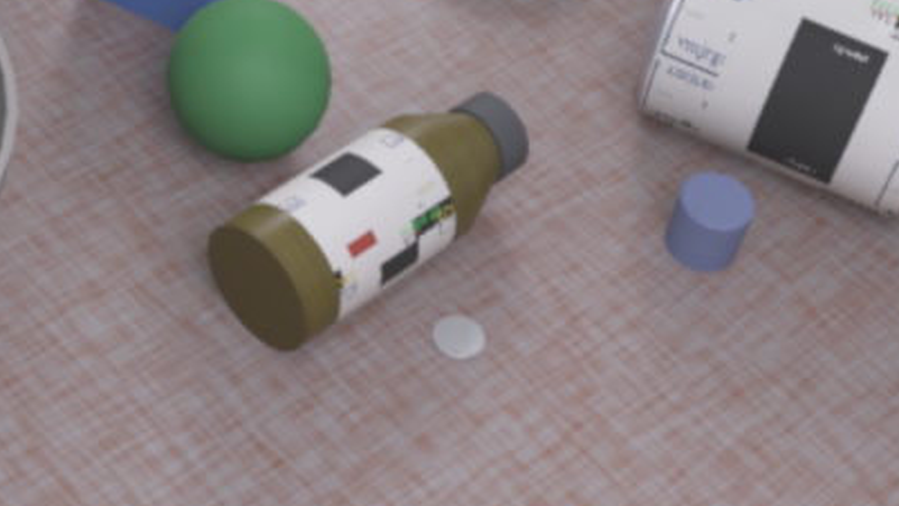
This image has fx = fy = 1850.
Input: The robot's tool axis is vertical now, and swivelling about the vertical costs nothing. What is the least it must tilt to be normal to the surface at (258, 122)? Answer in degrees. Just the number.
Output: 75
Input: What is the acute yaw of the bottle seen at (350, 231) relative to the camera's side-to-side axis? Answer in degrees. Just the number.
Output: 46
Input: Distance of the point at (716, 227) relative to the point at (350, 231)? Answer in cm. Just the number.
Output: 13
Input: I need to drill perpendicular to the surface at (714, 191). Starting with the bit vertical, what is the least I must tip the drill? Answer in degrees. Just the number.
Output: 0
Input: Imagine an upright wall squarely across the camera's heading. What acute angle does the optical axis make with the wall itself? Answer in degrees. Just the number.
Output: 42
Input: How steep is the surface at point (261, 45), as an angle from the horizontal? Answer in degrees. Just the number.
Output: 22
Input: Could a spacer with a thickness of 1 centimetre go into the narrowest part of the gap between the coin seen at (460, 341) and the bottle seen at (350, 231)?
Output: yes
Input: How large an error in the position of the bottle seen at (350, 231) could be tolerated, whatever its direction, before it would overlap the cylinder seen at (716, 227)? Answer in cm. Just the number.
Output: 5
